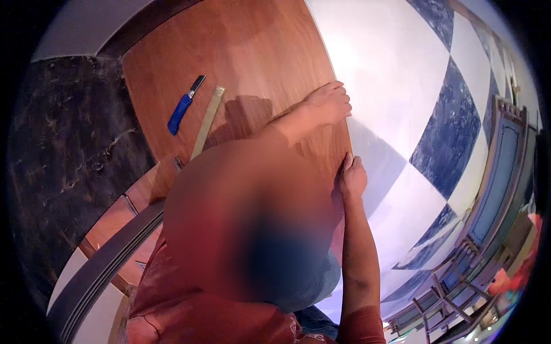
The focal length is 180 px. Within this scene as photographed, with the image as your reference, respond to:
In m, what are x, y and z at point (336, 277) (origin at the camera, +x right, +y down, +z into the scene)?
(0.084, 0.150, 0.214)

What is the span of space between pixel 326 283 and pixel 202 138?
0.453 m

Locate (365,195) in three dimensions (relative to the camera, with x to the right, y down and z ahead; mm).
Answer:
(349, 86, 641)

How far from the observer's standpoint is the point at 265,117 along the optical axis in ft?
1.558

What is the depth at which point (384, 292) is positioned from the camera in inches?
44.02

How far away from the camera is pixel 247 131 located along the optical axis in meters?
0.486

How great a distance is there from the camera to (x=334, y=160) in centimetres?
50.9

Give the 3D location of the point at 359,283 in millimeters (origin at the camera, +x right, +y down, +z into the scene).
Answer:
(180, 243, 307)

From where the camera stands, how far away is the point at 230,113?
45.9cm

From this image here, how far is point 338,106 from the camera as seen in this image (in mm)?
380

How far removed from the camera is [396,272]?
1019 mm

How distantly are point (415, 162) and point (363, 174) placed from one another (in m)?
0.336

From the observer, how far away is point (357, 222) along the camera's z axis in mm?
412

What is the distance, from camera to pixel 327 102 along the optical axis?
0.375m
